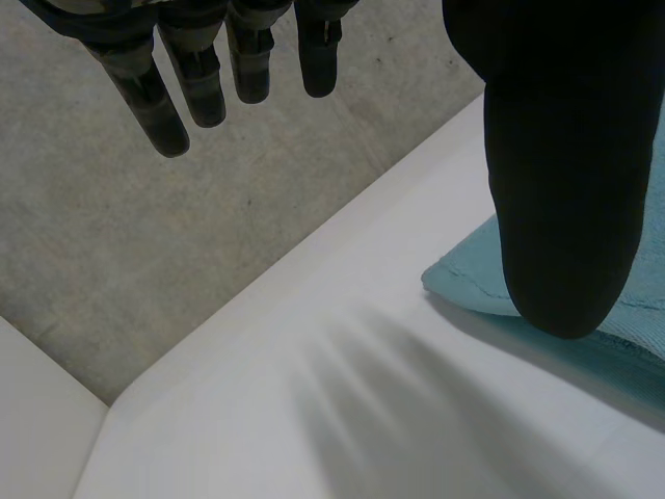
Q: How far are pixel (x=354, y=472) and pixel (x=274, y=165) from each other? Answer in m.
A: 0.501 m
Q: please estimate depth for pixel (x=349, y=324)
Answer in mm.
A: Approximately 345 mm.
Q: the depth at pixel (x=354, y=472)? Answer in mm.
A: 214 mm from the camera.
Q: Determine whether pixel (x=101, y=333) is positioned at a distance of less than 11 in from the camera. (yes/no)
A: no
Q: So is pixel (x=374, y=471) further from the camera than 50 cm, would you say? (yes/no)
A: no
